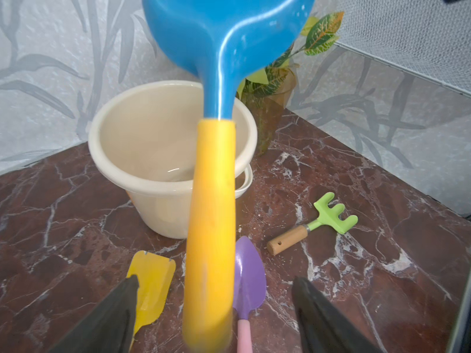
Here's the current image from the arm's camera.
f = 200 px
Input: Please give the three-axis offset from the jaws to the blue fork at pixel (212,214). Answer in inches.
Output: 0.0 left / 1.5 up / 0.1 forward
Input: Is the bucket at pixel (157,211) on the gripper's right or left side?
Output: left
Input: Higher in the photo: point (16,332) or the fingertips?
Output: the fingertips
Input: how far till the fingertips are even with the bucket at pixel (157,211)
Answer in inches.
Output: 5.9
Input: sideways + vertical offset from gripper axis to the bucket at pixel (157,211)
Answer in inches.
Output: 2.8 left / 2.7 down
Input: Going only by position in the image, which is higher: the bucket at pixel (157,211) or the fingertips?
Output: the bucket at pixel (157,211)
